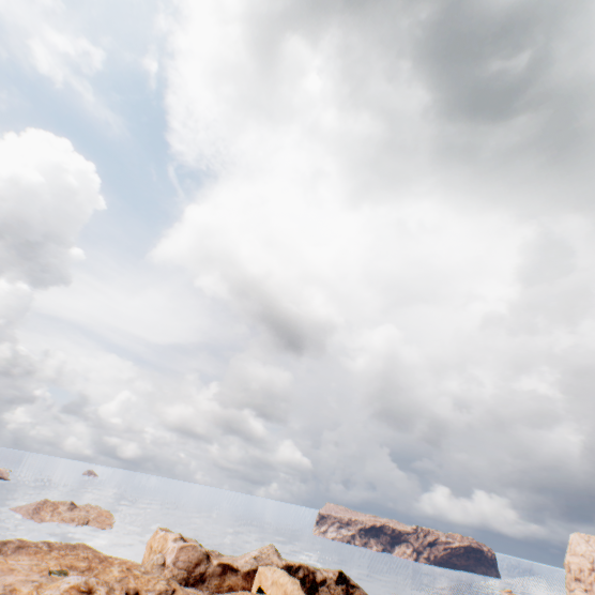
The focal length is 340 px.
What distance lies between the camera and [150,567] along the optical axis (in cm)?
5550

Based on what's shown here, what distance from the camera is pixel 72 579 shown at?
107 feet

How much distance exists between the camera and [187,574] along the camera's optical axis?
183 feet

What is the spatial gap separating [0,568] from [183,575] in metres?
29.2

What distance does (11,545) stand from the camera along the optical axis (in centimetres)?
4762

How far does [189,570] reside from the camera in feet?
184

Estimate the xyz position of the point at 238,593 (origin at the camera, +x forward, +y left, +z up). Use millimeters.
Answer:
(47607, 8085, -39214)

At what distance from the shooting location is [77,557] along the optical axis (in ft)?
174

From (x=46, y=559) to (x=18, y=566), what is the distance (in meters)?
15.0

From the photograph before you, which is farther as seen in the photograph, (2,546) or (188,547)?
(188,547)

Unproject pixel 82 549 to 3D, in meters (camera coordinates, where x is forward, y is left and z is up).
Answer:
(56.27, 34.43, -40.00)

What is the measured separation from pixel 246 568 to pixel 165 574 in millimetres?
13527

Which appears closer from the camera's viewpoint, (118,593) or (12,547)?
(118,593)

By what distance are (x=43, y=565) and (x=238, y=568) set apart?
105 feet

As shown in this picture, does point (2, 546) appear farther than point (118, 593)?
Yes

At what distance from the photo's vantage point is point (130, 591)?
115 feet

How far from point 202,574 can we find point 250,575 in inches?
336

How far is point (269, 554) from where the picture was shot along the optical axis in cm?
6816

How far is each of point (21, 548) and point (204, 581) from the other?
87.2 ft

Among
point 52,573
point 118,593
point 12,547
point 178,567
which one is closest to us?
point 118,593

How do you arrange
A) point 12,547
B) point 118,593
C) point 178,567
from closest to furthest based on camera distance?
point 118,593 → point 12,547 → point 178,567

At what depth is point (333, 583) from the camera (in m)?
67.9

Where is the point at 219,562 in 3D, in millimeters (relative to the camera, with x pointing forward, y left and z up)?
(58806, 13046, -43578)
